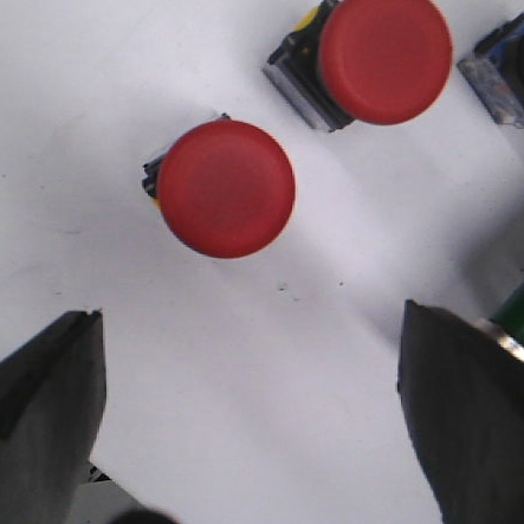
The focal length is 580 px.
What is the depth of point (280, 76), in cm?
20.8
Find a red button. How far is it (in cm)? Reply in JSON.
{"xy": [386, 47], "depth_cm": 15.8}
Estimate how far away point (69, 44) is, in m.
0.213
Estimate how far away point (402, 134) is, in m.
0.242
